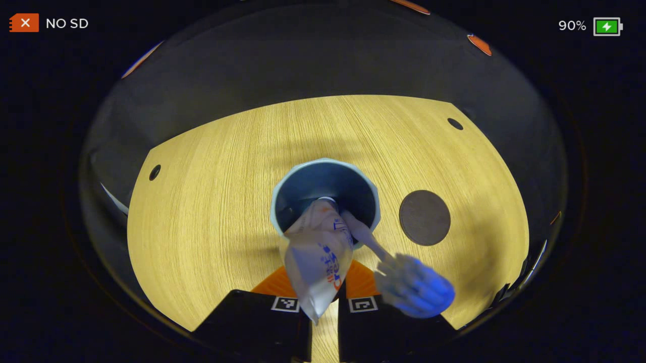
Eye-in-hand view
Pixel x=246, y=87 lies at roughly 25 cm from the camera.
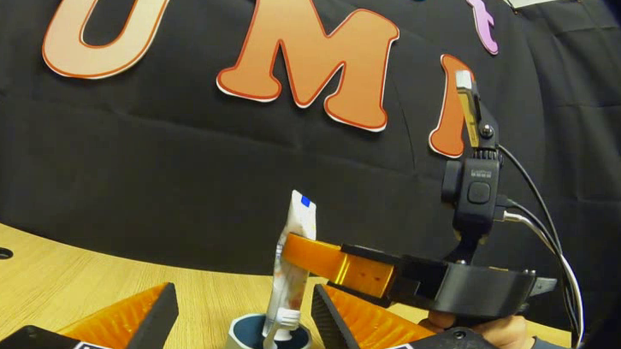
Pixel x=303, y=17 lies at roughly 48 cm from the camera.
